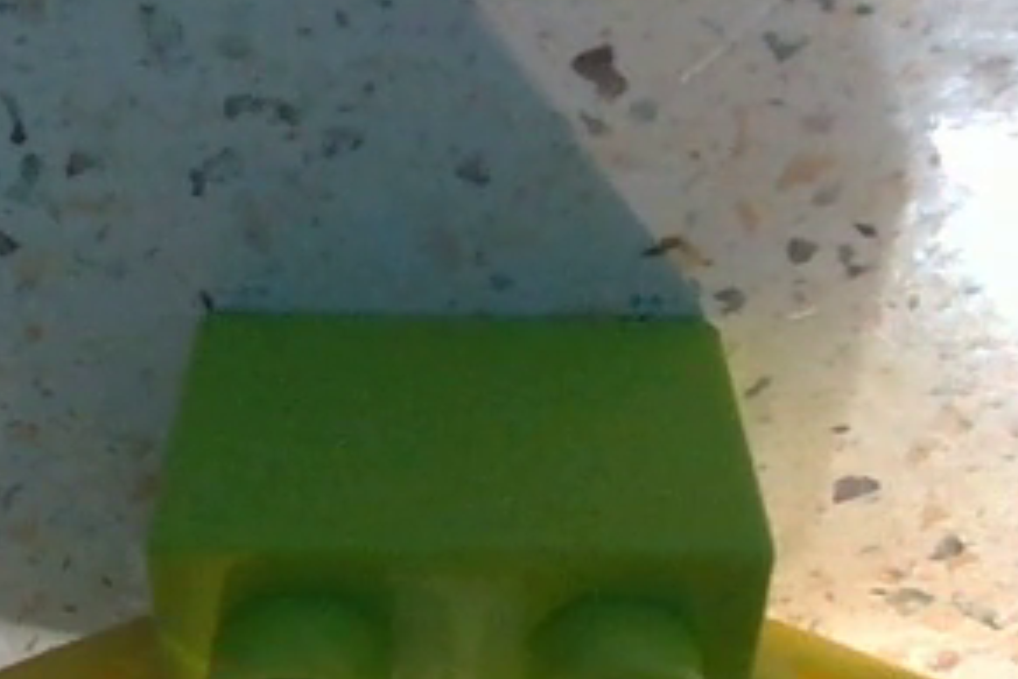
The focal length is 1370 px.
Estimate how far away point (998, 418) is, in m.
0.086
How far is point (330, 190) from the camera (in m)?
0.078
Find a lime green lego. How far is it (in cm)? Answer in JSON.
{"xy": [460, 547], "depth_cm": 6.7}
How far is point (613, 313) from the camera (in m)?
0.082
